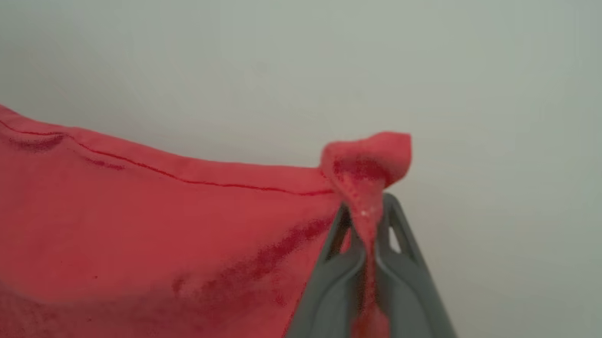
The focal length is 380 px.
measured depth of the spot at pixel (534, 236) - 7.9 inches.
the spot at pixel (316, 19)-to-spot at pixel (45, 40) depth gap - 3.6 inches.
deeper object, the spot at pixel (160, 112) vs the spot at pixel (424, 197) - The spot at pixel (160, 112).
